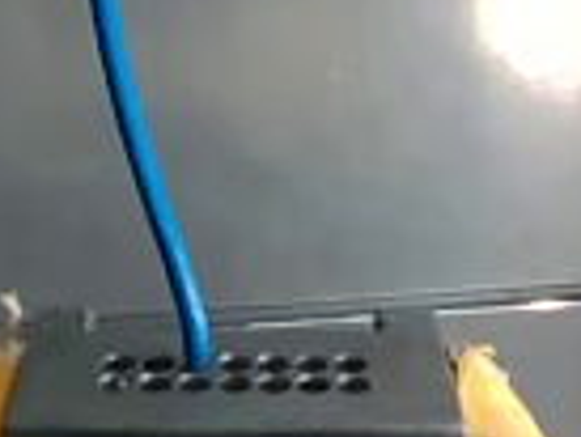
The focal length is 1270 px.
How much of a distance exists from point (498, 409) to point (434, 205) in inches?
3.74

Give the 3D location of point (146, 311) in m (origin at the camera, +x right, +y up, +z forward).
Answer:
(-0.024, -0.016, 0.214)

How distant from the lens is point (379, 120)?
21.3 cm

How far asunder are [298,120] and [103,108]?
0.03 metres

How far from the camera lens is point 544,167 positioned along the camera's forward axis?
219 millimetres

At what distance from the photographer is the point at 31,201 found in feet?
0.68

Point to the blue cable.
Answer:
(112, 2)

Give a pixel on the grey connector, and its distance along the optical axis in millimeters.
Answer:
(231, 422), 112 millimeters

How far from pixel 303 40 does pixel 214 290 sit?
44mm

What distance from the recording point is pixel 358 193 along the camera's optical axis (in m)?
0.21

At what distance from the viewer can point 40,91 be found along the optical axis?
204 mm

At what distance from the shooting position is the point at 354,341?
4.92 inches

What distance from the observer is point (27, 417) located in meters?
0.11

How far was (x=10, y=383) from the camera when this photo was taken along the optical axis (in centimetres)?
12.2

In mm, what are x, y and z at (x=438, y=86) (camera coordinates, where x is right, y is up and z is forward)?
(25, 22, 214)

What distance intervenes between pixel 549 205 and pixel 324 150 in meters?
0.04
